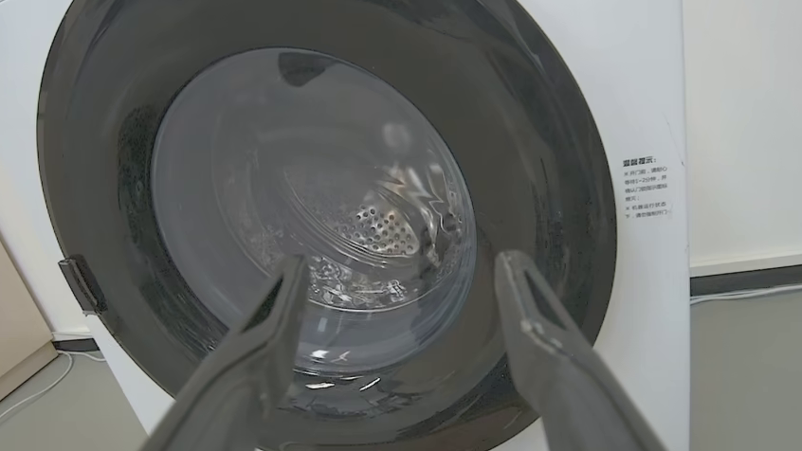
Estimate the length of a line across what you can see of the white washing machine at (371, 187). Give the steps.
Actual size ≈ 51.8 cm
Opposite edges: (17, 187), (684, 187)
Apparent size = 684 − 17 = 667 px
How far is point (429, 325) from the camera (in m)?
0.363
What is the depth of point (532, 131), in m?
0.276
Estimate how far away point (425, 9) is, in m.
0.261
